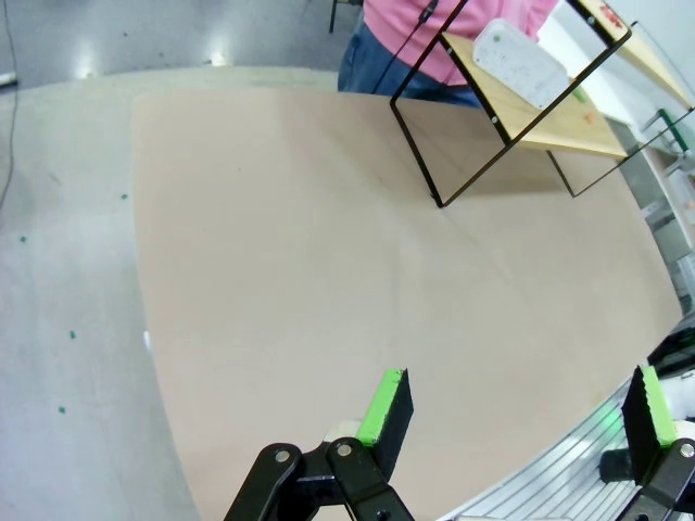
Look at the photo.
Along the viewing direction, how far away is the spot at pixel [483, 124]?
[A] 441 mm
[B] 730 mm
[B]
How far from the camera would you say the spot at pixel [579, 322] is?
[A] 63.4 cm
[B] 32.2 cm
[A]
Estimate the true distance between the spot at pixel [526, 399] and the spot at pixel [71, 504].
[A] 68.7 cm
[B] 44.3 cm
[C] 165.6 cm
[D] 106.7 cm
[D]
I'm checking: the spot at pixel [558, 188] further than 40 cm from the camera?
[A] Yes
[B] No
[A]
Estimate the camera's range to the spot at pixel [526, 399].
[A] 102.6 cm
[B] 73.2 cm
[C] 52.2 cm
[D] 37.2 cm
[C]
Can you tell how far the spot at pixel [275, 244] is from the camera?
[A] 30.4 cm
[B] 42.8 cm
[B]
